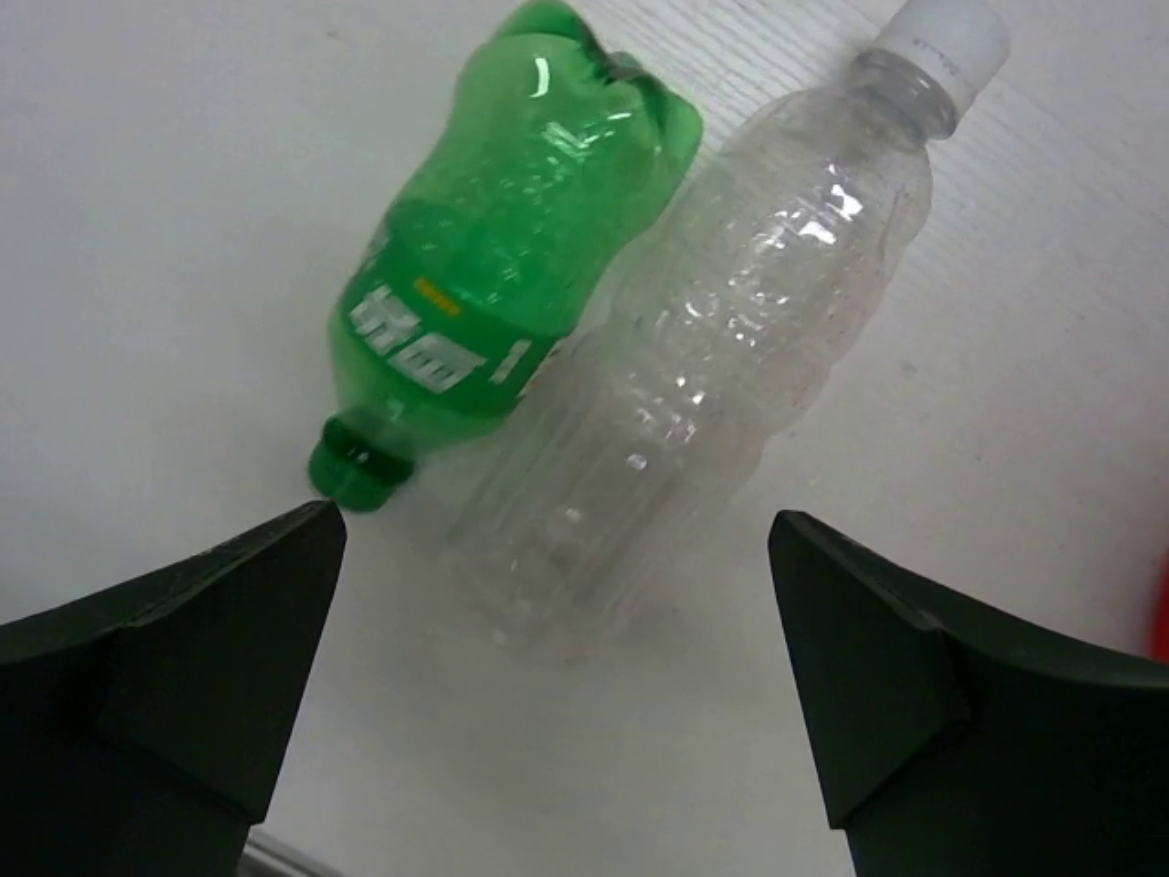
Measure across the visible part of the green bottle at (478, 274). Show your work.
Physical size ≈ 6.3 cm
Edge pixels: (389, 208), (563, 338)
Apparent size = √((563 - 389)² + (338 - 208)²) = 217 px
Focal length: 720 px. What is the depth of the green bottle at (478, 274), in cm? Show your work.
Depth = focal length × physical size / apparent size = 720 × 6.3 / 217 = 20.9 cm
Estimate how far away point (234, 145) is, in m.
0.240
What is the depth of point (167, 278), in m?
0.254
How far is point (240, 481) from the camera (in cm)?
27.2
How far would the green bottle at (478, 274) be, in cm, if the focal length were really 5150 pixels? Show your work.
Depth = focal length × physical size / apparent size = 5150 × 6.3 / 217 = 149.5 cm
